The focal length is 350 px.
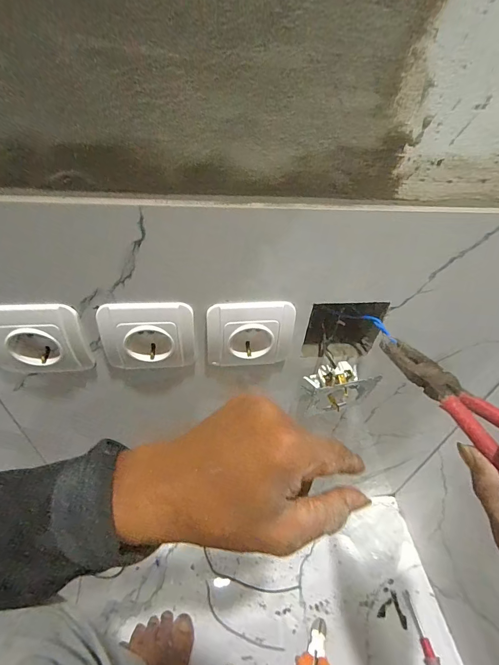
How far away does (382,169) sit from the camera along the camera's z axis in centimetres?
25.0

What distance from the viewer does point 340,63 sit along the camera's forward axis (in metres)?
0.204

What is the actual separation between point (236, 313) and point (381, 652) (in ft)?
1.981

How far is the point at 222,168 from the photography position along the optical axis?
23.4cm

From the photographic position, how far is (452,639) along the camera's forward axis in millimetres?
552

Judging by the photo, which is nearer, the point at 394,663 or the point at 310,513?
the point at 310,513

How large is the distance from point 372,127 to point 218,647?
69.0 cm

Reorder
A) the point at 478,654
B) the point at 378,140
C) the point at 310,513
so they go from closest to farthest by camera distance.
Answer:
the point at 310,513 → the point at 378,140 → the point at 478,654

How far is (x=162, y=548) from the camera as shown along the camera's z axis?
616mm

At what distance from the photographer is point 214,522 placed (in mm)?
186

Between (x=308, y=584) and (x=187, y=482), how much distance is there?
21.50 inches

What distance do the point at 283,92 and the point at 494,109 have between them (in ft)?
0.487

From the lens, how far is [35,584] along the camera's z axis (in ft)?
0.784

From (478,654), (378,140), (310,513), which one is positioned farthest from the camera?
(478,654)

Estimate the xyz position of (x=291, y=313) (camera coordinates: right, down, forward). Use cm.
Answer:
(3.7, -1.7, 30.8)

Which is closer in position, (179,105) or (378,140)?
(179,105)

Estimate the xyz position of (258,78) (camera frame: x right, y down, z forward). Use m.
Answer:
(0.005, -0.149, 0.203)

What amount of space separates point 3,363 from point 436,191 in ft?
1.311

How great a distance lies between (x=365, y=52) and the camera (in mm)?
201

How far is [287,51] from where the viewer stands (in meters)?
0.197

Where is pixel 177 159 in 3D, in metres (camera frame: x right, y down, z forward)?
(-0.047, -0.113, 0.226)

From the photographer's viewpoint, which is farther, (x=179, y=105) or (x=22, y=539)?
(x=22, y=539)

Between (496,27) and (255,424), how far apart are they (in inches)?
10.61
